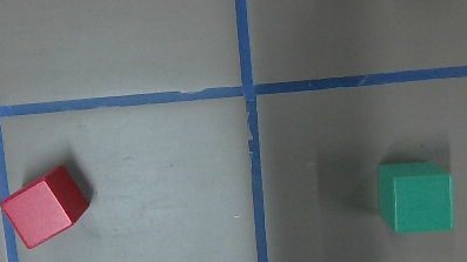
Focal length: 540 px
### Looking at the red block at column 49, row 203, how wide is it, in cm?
Something like 6.4 centimeters.

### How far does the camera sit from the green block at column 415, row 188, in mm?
Close to 458 millimeters.

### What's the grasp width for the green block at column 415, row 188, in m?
It measures about 0.061 meters.

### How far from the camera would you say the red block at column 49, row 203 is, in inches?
It's about 18.6 inches away.

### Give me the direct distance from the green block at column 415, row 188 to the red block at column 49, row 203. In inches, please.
Roughly 12.3 inches in a straight line.

